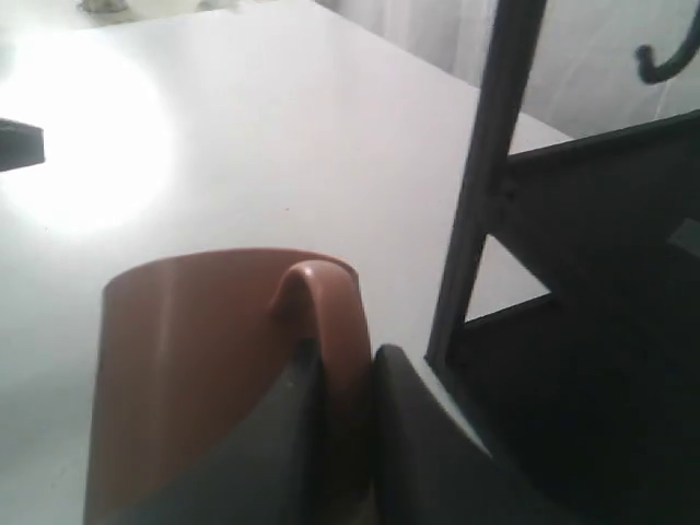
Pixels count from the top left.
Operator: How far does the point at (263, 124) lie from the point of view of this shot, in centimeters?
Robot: 72.1 cm
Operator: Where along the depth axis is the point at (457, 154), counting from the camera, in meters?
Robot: 0.672 m
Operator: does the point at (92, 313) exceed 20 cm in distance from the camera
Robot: yep
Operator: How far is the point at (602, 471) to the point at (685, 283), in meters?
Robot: 0.159 m
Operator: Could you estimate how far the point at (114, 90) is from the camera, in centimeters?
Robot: 78.8 cm
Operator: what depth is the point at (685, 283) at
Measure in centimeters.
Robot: 26.4 cm
